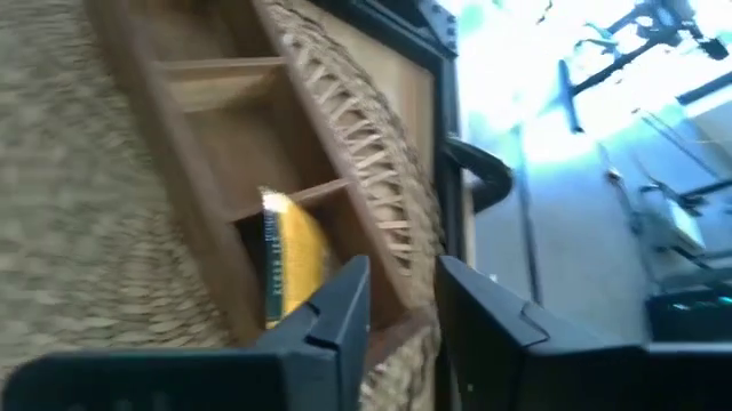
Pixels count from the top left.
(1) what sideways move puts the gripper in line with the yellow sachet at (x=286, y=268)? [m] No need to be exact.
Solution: Left by 0.05 meters
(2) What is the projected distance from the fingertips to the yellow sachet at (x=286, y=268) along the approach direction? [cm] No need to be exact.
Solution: 4 centimeters
